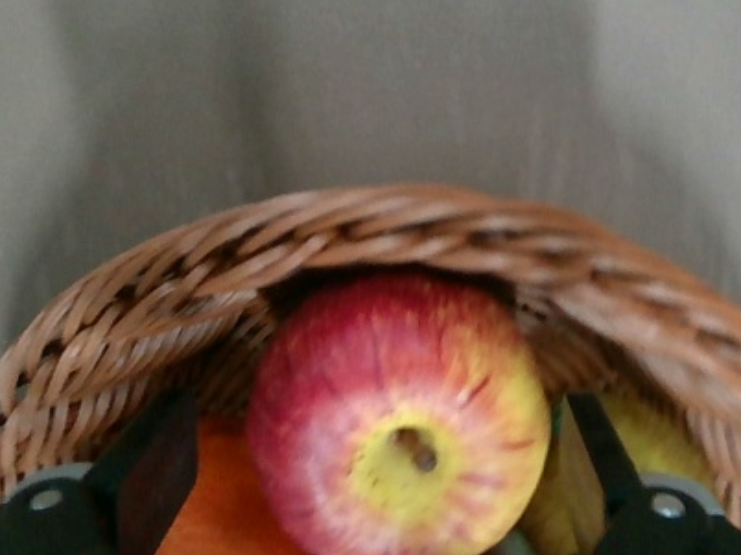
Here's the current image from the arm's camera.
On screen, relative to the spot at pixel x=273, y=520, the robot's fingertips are higher.
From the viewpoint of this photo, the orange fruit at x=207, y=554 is 16.4 centimeters away.
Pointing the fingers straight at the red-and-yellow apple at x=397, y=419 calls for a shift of 0.5 centimeters to the right and 1.0 centimeters up.
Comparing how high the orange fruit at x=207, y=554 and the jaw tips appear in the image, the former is lower.
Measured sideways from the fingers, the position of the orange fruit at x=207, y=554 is 4.0 centimeters to the left.
